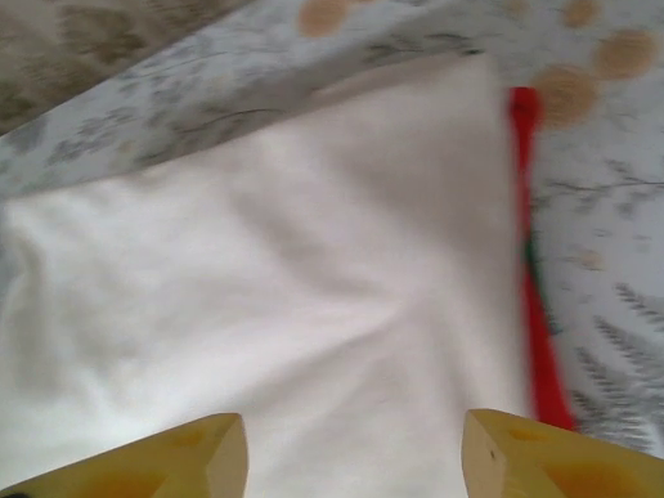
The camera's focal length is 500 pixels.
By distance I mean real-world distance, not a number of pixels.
The spot at pixel x=122, y=76 lies at a distance from the spot at pixel x=160, y=157 of about 10.0 centimeters.
The camera is separated from the spot at pixel x=158, y=264 by 23.1 centimeters.
In the real scene, the spot at pixel x=158, y=264 and the spot at pixel x=369, y=346 are separated by 10.7 centimeters, point to point.
Out of the spot at pixel x=417, y=146 and the spot at pixel x=160, y=157, the one further from the camera is the spot at pixel x=160, y=157.
As far as I can tell, the spot at pixel x=122, y=76 is 44.0 centimeters from the camera.
